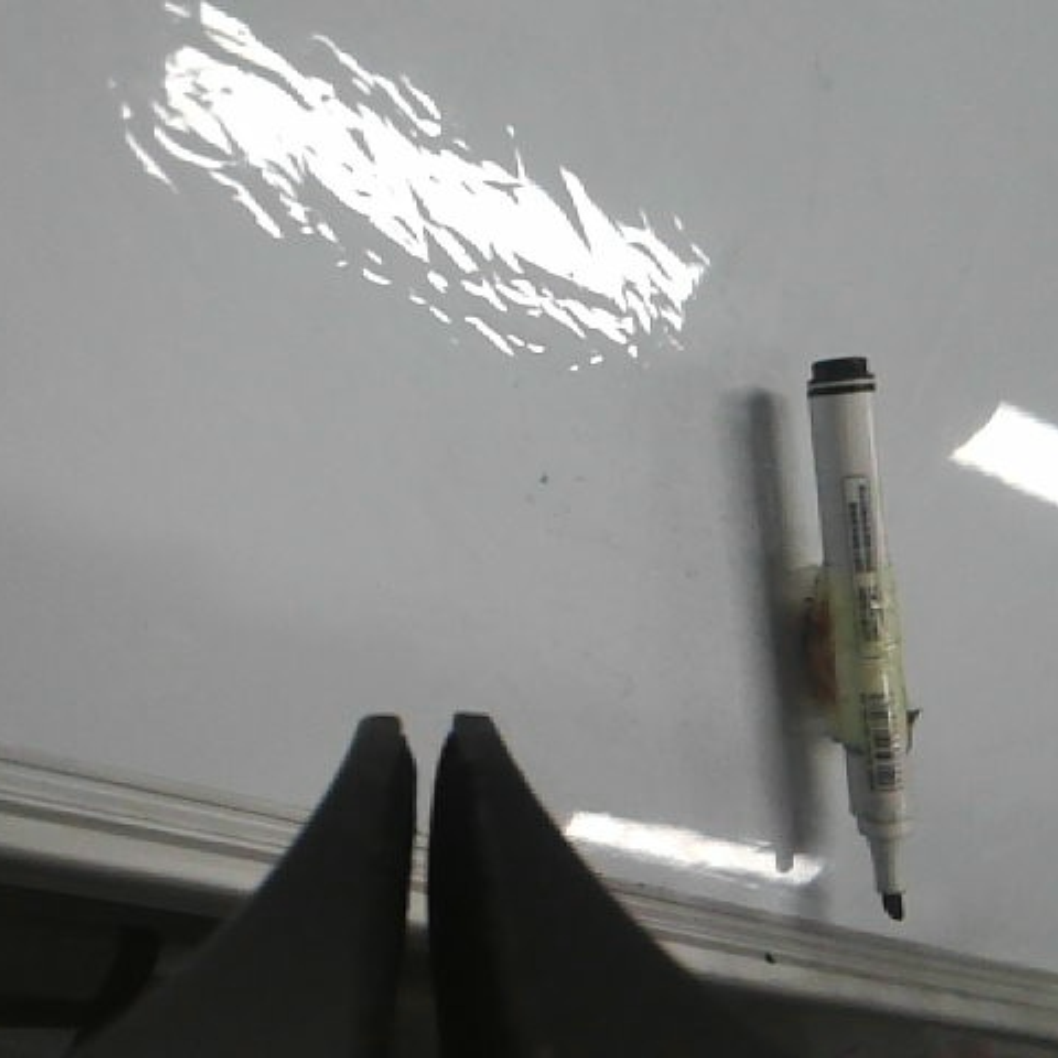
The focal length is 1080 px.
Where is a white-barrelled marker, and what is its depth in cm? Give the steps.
Pixel: (873, 721)
Opposite edges: (844, 358), (887, 912)
Span in the image = √((887 - 844)² + (912 - 358)²) = 556 px
Real span ≈ 14.1 cm
Depth = focal length · real span / span in the image = 1080 · 14.1 / 556 = 27.4 cm
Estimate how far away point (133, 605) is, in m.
0.208
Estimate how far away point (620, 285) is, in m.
0.257
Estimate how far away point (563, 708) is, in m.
0.249
